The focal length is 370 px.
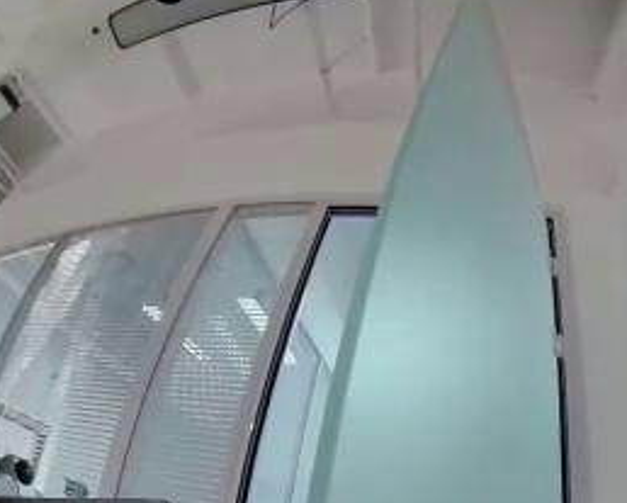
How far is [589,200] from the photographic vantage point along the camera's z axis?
128.5cm

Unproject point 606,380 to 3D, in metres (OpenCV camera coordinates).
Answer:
(0.789, 0.310, 0.752)

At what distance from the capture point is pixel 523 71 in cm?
220.0

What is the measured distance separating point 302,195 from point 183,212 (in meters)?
0.603

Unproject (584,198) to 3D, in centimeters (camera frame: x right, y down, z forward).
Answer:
(105.3, -30.7, 130.1)

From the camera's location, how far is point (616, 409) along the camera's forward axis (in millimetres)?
683

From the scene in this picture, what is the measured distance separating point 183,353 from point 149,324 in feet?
0.804

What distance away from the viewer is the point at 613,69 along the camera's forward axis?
1.713 meters

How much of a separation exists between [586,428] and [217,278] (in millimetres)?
1384

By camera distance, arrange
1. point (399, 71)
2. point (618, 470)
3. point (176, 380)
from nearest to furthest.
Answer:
1. point (618, 470)
2. point (176, 380)
3. point (399, 71)

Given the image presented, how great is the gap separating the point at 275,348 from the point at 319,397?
0.227 metres

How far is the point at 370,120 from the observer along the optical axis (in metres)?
2.075

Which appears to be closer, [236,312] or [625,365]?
[625,365]

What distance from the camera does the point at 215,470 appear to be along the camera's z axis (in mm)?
995

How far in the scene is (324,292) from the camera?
1327 millimetres

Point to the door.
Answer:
[445,336]

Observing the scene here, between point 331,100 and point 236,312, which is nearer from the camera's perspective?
point 236,312

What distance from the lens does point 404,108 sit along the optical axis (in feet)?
6.935
